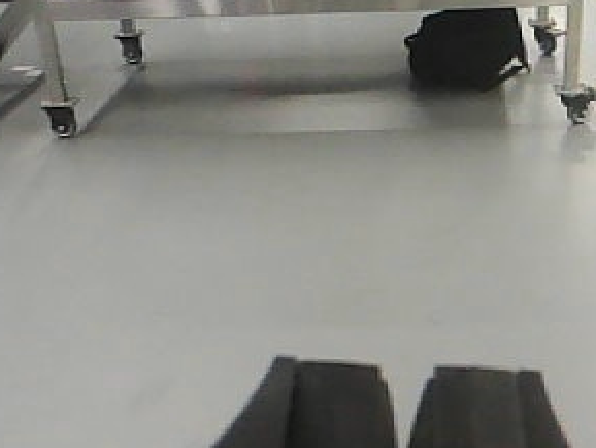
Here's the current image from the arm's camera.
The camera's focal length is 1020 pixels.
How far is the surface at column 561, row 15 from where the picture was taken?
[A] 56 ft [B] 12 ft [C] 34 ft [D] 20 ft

[B]

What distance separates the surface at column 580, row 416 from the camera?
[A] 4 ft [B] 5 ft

[B]

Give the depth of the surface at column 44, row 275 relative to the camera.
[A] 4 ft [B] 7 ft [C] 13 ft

[B]

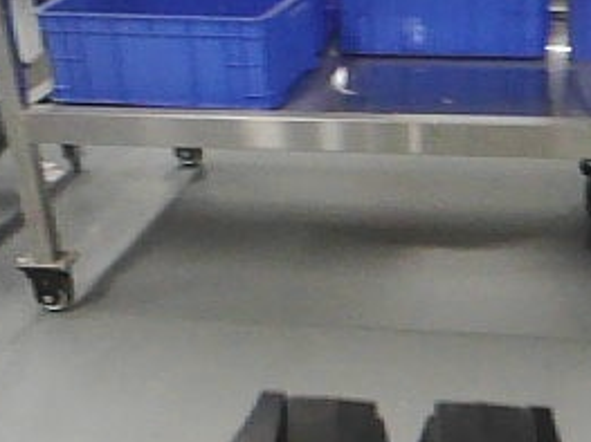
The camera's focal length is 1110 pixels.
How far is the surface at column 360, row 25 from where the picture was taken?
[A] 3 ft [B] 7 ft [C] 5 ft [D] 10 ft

[B]

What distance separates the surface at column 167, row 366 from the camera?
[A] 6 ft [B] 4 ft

[A]

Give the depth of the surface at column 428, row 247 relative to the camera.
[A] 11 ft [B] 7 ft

[B]

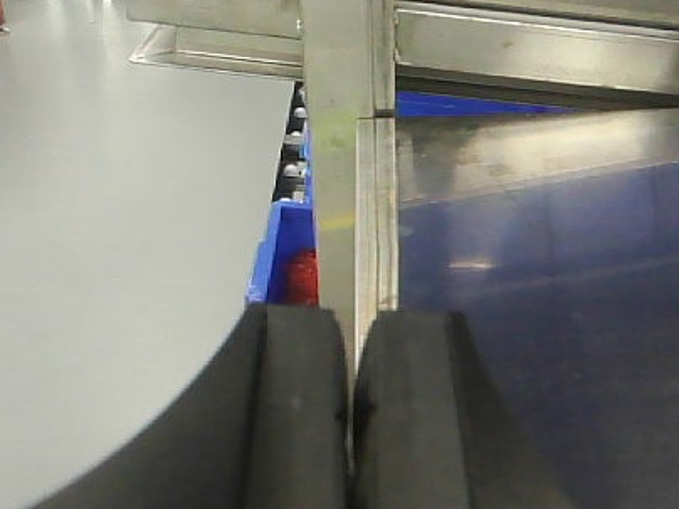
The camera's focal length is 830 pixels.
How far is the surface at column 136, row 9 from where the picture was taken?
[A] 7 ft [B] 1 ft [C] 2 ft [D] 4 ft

[C]

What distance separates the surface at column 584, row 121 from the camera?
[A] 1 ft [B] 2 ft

[B]

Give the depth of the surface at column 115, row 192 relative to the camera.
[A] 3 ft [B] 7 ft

[B]

